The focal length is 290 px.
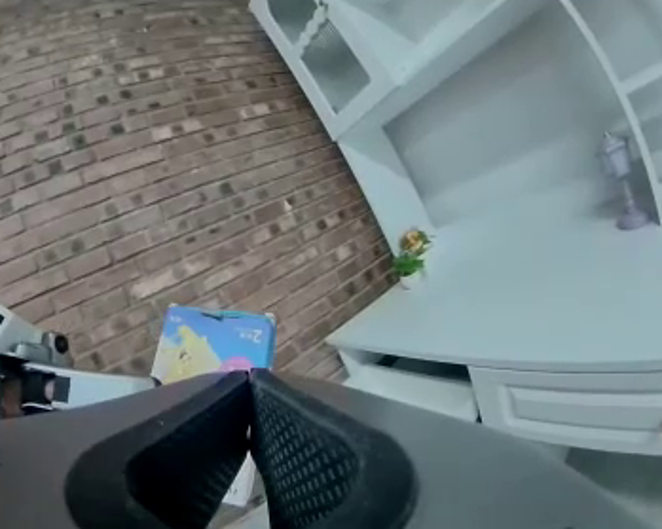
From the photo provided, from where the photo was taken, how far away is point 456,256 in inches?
35.81

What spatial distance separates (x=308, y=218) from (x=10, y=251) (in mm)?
880

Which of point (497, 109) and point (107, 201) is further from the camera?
point (497, 109)

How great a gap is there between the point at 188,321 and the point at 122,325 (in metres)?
0.566

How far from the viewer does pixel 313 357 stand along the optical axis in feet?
2.917

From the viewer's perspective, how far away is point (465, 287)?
0.694 meters

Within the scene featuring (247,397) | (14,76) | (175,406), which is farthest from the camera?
(14,76)

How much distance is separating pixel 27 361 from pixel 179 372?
0.122m

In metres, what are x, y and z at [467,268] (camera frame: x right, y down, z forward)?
(0.370, 0.015, 0.785)

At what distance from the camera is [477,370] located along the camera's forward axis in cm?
44.9

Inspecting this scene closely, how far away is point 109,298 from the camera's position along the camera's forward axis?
1.869 feet

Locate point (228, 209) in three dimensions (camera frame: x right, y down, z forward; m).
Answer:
(-0.295, -0.160, 0.787)

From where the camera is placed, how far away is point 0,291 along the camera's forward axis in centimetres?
40.2

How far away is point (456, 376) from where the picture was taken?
0.596m

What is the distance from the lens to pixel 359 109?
767 mm

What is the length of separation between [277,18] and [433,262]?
3.137 feet

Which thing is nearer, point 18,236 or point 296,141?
point 18,236

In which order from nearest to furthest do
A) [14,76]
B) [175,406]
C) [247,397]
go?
1. [175,406]
2. [247,397]
3. [14,76]

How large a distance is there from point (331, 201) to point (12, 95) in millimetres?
1116

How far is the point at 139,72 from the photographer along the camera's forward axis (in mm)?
656

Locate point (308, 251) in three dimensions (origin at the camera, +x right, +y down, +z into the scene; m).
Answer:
(-0.071, -0.042, 0.926)

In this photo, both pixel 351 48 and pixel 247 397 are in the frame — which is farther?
pixel 351 48

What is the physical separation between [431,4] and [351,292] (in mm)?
945
